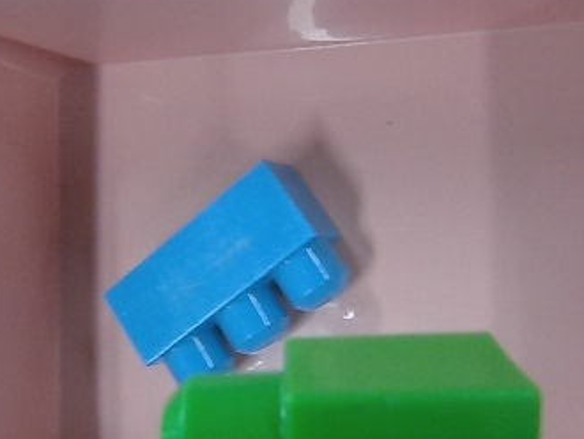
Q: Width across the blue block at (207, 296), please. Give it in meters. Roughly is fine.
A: I'd say 0.06 meters.
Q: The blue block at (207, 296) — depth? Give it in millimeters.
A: That's 333 millimeters.
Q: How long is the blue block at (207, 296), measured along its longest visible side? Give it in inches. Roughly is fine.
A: Probably 4 inches.
